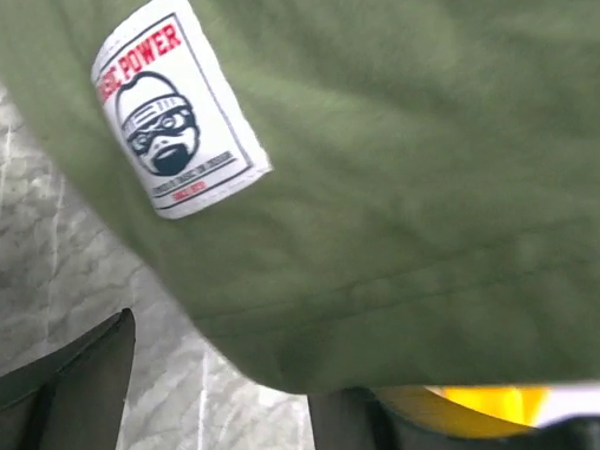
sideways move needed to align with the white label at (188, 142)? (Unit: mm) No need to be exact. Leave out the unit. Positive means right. -3
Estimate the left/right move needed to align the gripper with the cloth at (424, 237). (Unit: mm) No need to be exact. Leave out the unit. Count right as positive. 39
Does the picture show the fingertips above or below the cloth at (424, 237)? below
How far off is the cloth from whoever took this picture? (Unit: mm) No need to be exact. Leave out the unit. 80
